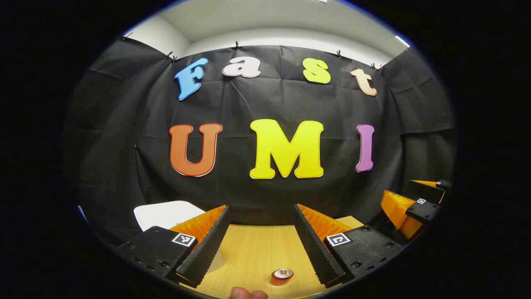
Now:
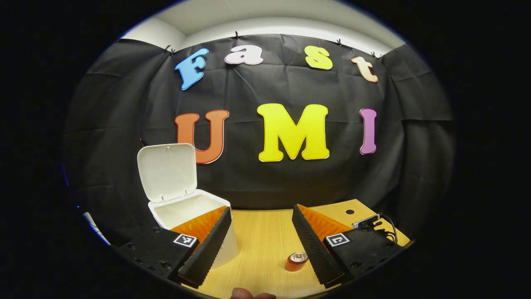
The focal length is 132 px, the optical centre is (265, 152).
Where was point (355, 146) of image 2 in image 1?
[351, 164]
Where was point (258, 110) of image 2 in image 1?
[251, 126]
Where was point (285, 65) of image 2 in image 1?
[282, 79]
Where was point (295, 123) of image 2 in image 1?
[289, 140]
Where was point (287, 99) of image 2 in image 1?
[281, 114]
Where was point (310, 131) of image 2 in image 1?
[304, 148]
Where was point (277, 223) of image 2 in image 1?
[266, 238]
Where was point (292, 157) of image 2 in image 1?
[284, 175]
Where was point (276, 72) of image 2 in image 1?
[272, 86]
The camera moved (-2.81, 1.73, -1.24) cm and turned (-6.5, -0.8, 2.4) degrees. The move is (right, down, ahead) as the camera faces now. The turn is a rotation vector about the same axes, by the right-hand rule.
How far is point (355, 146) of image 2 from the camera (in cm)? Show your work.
Same point in image 1: (351, 164)
Lens distortion: too large to triangulate
Estimated depth ≈ 56.6 cm
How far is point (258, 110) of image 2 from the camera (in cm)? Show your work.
Same point in image 1: (251, 126)
Lens distortion: too large to triangulate
Estimated depth ≈ 57.2 cm
